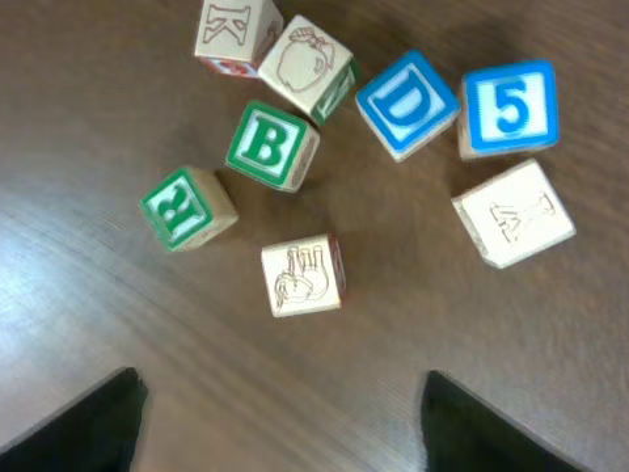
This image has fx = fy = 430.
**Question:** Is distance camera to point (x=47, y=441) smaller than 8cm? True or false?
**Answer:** true

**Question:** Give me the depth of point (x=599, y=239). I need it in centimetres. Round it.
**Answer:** 19

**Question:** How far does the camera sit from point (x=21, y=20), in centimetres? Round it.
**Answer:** 24

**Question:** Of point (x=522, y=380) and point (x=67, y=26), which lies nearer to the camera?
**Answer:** point (x=522, y=380)

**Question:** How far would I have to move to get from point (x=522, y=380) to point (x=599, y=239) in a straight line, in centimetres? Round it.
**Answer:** 7

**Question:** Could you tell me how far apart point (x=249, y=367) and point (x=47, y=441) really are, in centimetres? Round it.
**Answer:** 17

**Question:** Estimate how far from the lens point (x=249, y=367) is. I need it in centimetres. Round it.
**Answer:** 22

